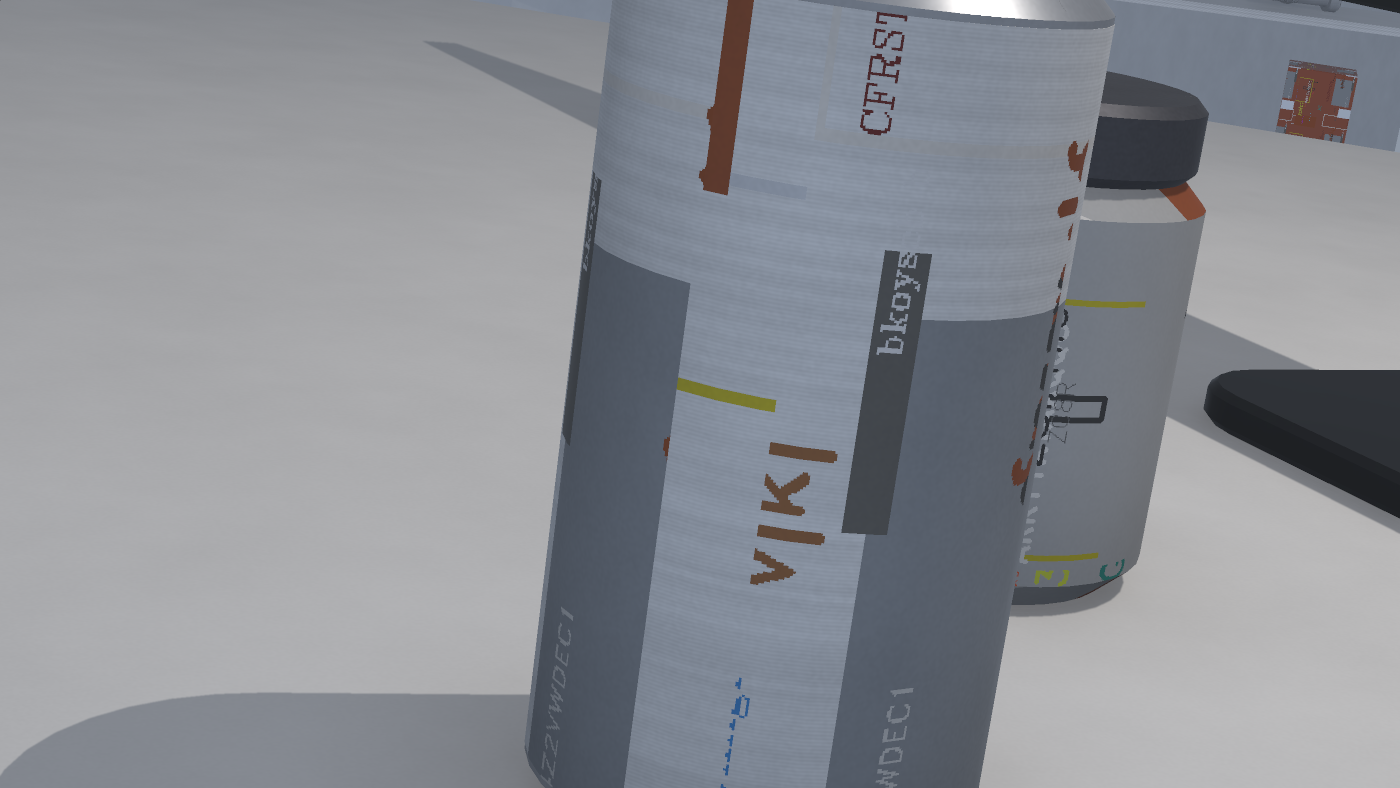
**Question:** How far away from the viewer does the spot at (1055, 546) sit?
**Answer:** 412 mm.

**Question:** From the viewpoint of this shot, is the spot at (1253, 648) under 800 mm away? Write 1 for yes and 0 for no.
**Answer:** 1

**Question:** Need the farther of the spot at (967, 28) and the spot at (0, 557) from the camera.
**Answer:** The spot at (0, 557).

**Question:** depth from camera for the spot at (589, 625)
**Answer:** 299 mm.

